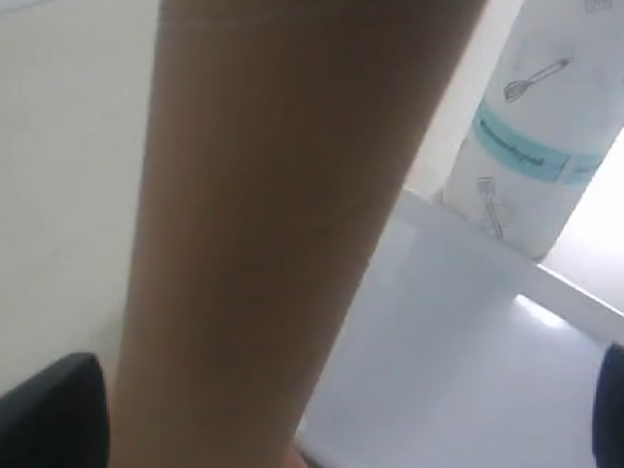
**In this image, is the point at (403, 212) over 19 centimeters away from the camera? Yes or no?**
Yes

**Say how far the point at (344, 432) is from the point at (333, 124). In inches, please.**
I'd say 9.0 inches.

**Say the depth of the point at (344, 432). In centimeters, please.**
Its depth is about 30.8 centimeters.

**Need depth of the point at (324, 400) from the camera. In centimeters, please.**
The depth is 31.7 centimeters.

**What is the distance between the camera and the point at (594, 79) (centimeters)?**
It's about 34.2 centimeters away.

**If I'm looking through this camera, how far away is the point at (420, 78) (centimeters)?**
Maybe 10.4 centimeters.

